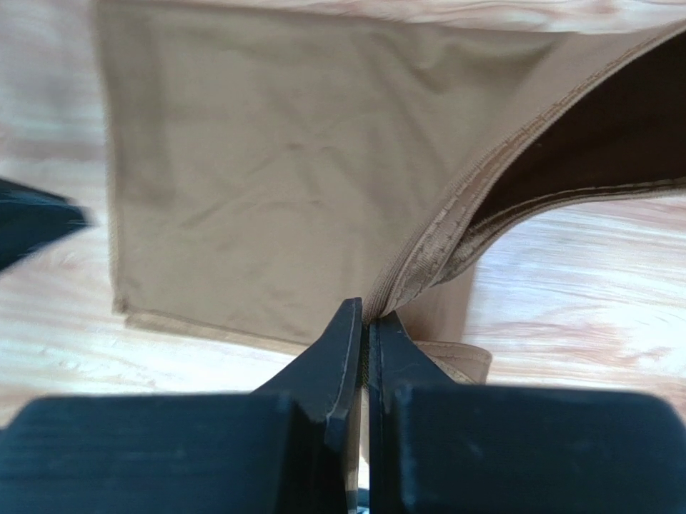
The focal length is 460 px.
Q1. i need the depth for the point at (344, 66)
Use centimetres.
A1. 29.7 centimetres

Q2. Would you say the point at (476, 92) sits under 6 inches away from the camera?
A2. No

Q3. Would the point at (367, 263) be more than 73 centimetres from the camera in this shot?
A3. No

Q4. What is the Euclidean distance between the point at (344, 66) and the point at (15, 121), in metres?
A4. 0.256 metres

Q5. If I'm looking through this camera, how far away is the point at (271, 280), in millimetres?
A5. 351 millimetres

